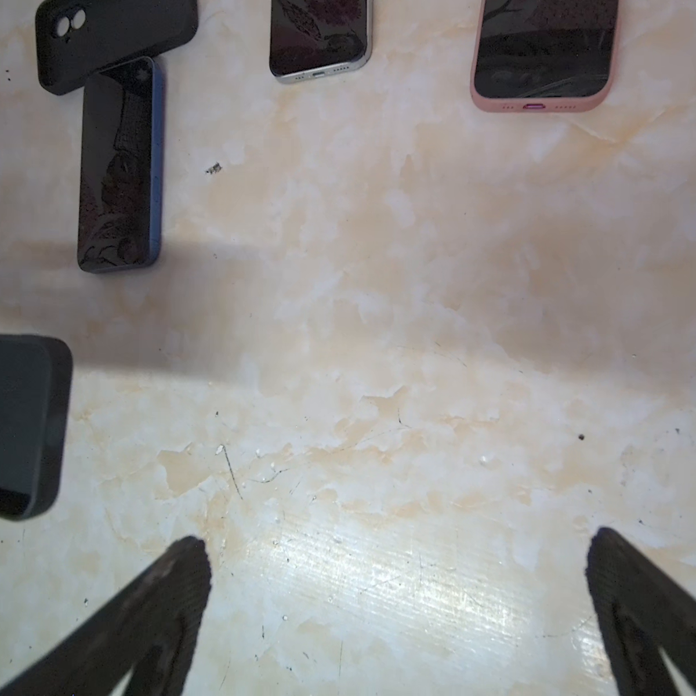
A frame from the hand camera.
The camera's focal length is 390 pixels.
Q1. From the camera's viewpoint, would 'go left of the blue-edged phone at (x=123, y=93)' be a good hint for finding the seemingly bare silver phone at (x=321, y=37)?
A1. no

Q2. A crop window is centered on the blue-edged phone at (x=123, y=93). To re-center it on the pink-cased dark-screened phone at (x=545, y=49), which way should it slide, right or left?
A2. right

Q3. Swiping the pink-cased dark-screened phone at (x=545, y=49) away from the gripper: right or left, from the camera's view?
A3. right

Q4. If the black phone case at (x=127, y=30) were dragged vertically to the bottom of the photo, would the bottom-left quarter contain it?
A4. yes

